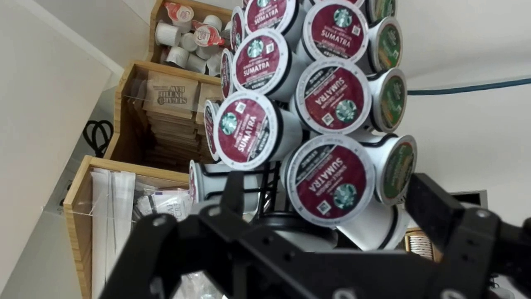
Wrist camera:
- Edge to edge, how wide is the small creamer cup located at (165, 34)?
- about 3.5 cm
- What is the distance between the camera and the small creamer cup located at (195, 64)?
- about 48.4 cm
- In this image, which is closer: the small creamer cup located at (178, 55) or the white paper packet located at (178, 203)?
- the white paper packet
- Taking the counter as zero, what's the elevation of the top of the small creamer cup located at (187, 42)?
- about 4.5 cm
